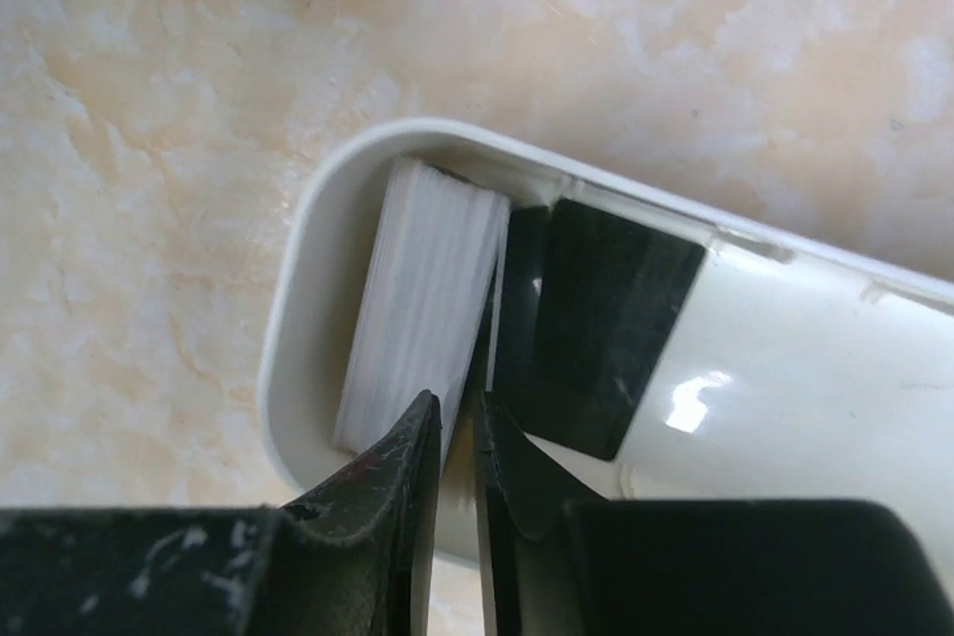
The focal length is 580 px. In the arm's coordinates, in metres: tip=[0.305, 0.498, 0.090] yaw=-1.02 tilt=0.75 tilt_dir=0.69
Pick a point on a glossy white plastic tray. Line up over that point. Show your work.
Glossy white plastic tray: at (842, 384)
Spot straight below the gripper: (462, 392)
Error right in the image ≈ 0.128 m
Error up in the image ≈ -0.007 m
Image right, in the arm's axes = (cos(yaw), sin(yaw)) = (cos(-1.02), sin(-1.02)) = (0.523, -0.852)
Image up, in the arm's axes = (-sin(yaw), cos(yaw)) = (0.852, 0.523)
Move = error right · image right + error up · image up = 0.128 · (0.523, -0.852) + (-0.007) · (0.852, 0.523) = (0.061, -0.113) m
Goal = tip + move = (0.305, 0.498) + (0.061, -0.113) = (0.366, 0.385) m
Distance to move = √(0.061² + (-0.113)²) = 0.128 m
Lined up already (within 0.02 m)? 0.128 ≥ 0.02, so no
